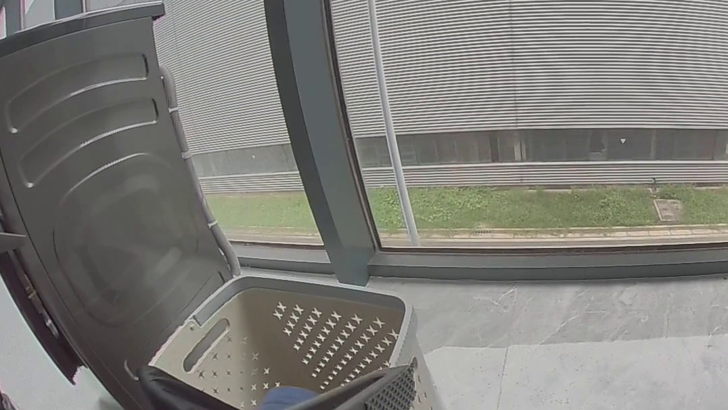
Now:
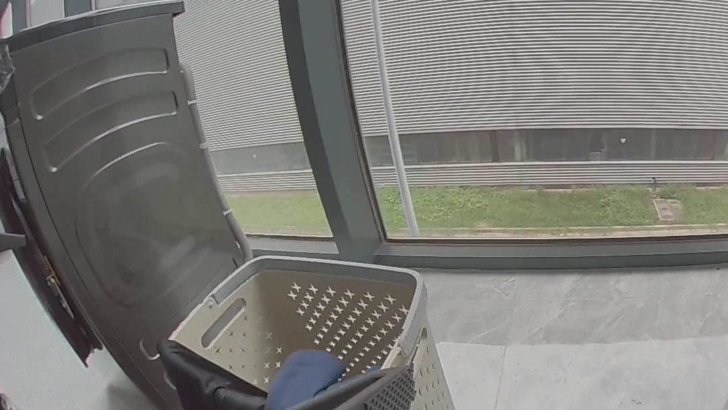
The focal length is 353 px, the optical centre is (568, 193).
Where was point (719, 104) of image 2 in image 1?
[727, 107]
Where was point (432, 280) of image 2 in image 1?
[427, 292]
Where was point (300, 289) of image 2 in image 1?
[286, 309]
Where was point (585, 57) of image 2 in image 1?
[587, 58]
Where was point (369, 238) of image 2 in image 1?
[362, 247]
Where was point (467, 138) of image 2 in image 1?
[462, 144]
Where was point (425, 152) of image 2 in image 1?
[424, 152]
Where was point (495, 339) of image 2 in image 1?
[493, 355]
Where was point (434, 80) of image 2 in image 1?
[427, 83]
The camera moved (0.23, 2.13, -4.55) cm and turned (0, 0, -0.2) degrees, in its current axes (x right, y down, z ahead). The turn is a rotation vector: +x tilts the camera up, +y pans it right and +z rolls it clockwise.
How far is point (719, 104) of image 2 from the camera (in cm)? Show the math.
Same point in image 1: (727, 107)
Lens distortion: too large to triangulate
Depth by eye ≈ 92.1 cm
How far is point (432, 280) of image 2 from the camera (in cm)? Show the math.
Same point in image 1: (427, 292)
Lens distortion: too large to triangulate
Depth by eye ≈ 99.6 cm
